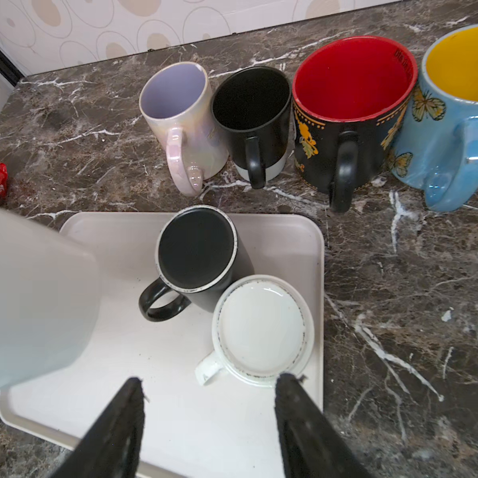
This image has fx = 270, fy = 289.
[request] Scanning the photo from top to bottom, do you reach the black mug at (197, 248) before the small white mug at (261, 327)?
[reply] yes
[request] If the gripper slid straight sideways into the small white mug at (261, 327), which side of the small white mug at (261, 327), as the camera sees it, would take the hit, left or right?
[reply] left
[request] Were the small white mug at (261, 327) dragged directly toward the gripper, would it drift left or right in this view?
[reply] left
